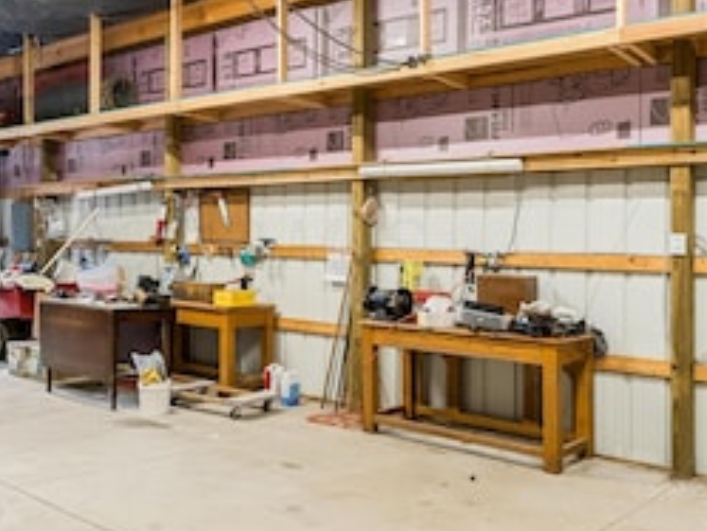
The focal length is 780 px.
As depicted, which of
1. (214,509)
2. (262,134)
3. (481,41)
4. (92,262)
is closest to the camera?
(214,509)

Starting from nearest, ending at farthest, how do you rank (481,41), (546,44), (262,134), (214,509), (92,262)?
(214,509) < (546,44) < (481,41) < (262,134) < (92,262)

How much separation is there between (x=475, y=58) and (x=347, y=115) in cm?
146

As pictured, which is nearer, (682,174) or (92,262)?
(682,174)

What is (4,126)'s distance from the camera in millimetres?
7812

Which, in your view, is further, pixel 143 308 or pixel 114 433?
pixel 143 308

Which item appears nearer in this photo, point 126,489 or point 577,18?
point 126,489

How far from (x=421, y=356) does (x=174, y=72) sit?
119 inches

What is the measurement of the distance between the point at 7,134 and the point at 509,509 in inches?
239

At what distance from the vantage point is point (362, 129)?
221 inches

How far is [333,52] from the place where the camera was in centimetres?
589

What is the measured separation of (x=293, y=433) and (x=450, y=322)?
1.22m

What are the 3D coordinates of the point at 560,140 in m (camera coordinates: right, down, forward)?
(1.21, -0.77, 4.93)

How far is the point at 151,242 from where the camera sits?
711 centimetres

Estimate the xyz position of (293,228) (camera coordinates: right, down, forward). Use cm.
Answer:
(-51, -30, 612)

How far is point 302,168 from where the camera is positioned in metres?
6.03

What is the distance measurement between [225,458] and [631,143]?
9.57 feet

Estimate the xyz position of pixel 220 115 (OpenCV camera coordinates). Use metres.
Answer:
(-1.14, -1.26, 6.35)

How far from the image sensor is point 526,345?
440 centimetres

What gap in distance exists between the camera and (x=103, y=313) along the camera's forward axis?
555cm

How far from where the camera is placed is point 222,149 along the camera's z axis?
21.6ft

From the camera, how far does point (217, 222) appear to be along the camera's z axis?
657cm

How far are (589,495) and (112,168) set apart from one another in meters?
5.47
